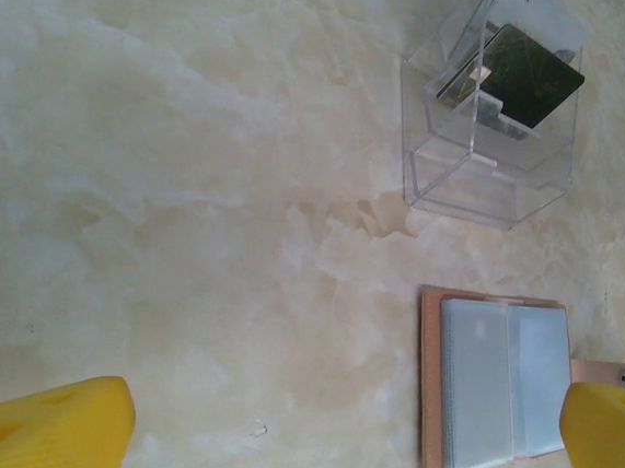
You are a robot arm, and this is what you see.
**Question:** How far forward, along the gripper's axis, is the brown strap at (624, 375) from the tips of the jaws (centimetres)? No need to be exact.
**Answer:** 18cm.

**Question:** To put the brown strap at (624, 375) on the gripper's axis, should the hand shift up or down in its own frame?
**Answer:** Down.

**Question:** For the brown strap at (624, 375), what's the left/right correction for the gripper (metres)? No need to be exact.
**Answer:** 0.21m right.

